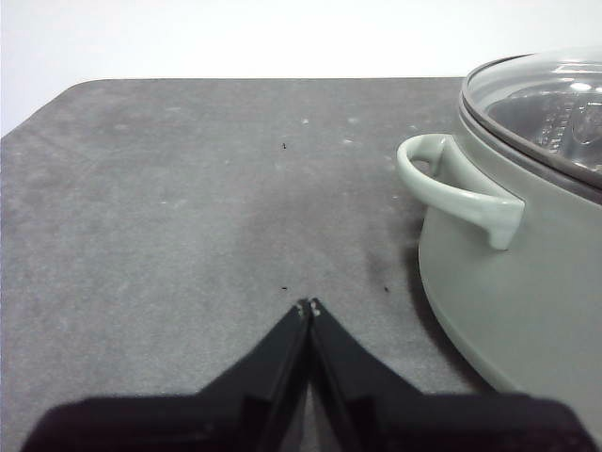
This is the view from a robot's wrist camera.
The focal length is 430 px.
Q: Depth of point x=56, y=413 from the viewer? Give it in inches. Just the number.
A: 2.2
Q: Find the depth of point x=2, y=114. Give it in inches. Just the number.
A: 30.2
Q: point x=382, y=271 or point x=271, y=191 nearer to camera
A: point x=382, y=271
